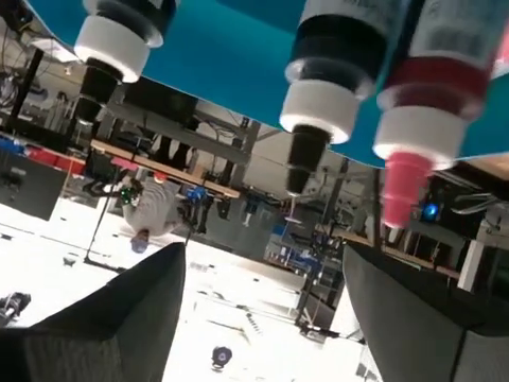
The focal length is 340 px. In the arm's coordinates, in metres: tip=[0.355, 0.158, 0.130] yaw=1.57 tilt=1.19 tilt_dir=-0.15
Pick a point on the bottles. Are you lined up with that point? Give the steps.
Bottles: pixel (328, 73)
Spot straight below the gripper: (335, 67)
Offset right in the image ≈ -0.001 m
Offset up in the image ≈ -0.004 m
Image right, in the arm's axes = (cos(yaw), sin(yaw)) = (cos(1.57), sin(1.57)) = (0.001, 1.000)
Image up, in the arm's axes = (-sin(yaw), cos(yaw)) = (-1.000, 0.001)
Move = offset right × image right + offset up × image up = -0.001 × (0.001, 1.000) + (-0.004) × (-1.000, 0.001) = (0.004, -0.001) m
Target = tip + move = (0.355, 0.158) + (0.004, -0.001) = (0.359, 0.157) m
Distance to move = √(0.004² + (-0.001)²) = 0.004 m
Lined up (within 0.02 m)? 0.004 < 0.02, so yes
